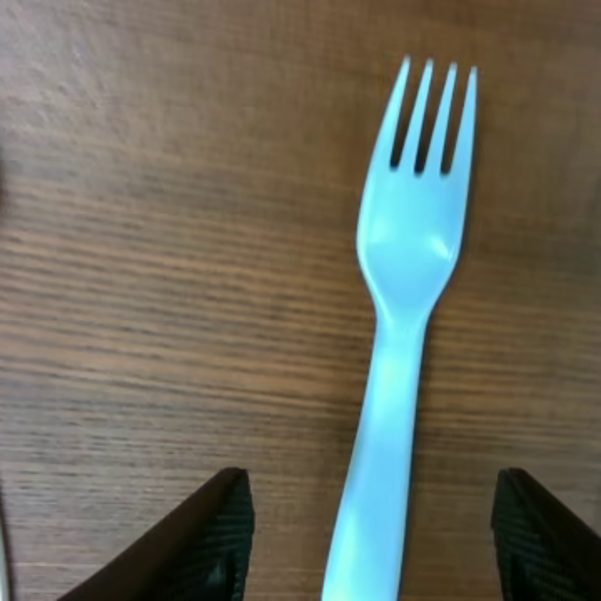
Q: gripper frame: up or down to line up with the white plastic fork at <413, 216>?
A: It's up.
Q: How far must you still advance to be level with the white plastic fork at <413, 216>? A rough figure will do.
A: 5 cm from the fingertips.
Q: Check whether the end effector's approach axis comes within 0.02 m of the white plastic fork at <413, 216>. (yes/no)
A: No
